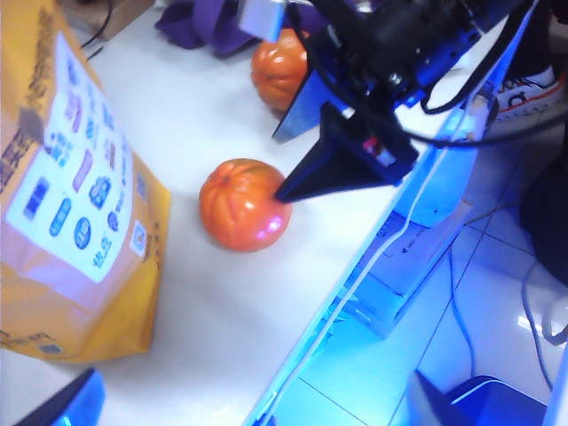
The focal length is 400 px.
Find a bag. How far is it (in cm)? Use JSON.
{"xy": [75, 196], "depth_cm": 20.6}
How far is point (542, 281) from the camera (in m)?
1.056
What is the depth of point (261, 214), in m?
0.304
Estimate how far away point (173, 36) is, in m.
0.498
